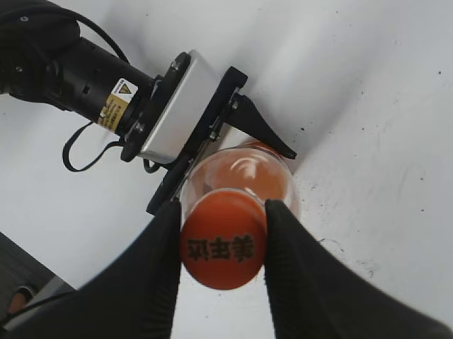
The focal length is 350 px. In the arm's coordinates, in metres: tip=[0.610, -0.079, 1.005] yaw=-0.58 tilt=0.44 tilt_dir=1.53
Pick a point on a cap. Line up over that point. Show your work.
Cap: at (223, 239)
Spot straight below the gripper: (224, 228)
Gap right in the image: about 0.004 m
Gap up in the image: about 0.001 m
Image right, in the arm's axes = (cos(yaw), sin(yaw)) = (cos(-0.58), sin(-0.58)) = (0.836, -0.548)
Image up, in the arm's axes = (-sin(yaw), cos(yaw)) = (0.548, 0.836)
Move = gap right * image right + gap up * image up = 0.004 * (0.836, -0.548) + 0.001 * (0.548, 0.836) = (0.004, -0.001) m
Goal = tip + move = (0.610, -0.079) + (0.004, -0.001) = (0.614, -0.080) m
Distance to move = sqrt(0.004^2 + (-0.001)^2) = 0.004 m
Lined up already (within 0.02 m)? 0.004 < 0.02, so yes
